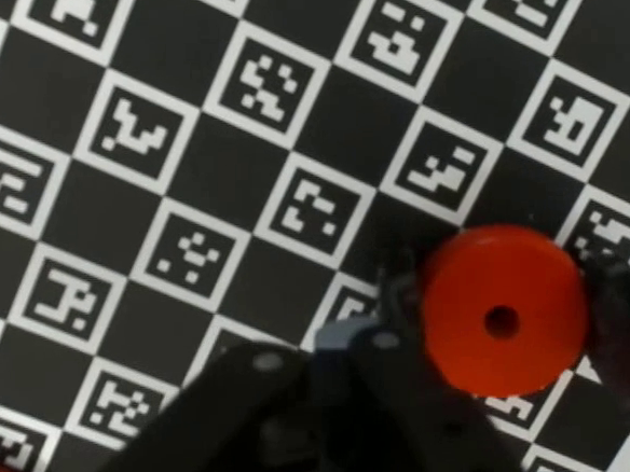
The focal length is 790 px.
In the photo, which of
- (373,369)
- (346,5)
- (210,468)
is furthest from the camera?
(346,5)

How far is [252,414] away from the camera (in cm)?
10.8

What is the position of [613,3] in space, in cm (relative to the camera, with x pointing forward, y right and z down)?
(15.4, 6.0, -4.7)

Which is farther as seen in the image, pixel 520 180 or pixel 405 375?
pixel 520 180

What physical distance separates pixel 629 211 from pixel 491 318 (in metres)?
0.038

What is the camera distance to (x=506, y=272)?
0.159 meters

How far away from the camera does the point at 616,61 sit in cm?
15.7

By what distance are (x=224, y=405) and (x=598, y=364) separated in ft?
0.279

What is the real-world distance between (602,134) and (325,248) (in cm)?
6.3

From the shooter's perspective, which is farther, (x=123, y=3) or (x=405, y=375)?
(x=123, y=3)

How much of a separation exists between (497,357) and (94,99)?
98 millimetres

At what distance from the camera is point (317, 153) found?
16.3 cm

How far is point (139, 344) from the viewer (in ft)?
0.580

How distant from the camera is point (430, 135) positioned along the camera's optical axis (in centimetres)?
16.2

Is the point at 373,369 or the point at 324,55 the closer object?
the point at 373,369

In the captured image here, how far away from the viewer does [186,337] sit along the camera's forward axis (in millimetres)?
176

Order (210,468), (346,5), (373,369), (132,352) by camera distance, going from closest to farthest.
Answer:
(210,468) < (373,369) < (346,5) < (132,352)

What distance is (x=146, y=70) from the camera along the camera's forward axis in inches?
6.23

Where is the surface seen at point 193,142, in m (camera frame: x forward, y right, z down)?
(0.163, -0.025, -0.019)

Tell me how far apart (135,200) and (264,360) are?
6.2cm

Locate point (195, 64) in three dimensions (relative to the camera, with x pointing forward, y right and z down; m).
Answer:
(0.158, -0.024, -0.034)

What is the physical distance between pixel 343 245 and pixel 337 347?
40 millimetres

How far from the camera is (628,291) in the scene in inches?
5.69
